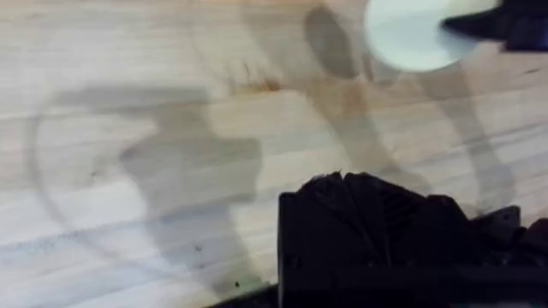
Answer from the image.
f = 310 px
Q1. Which one is farther, camera-wise: the spot at <276, 214> or the spot at <124, 198>?
A1. the spot at <276, 214>

Q2. depth of the spot at <383, 140>
No need to be exact.
A2. 52 cm

Q3. How much greater is the camera distance to the spot at <294, 89> than to the spot at <111, 57>? No need to be exact.
A3. 9 cm

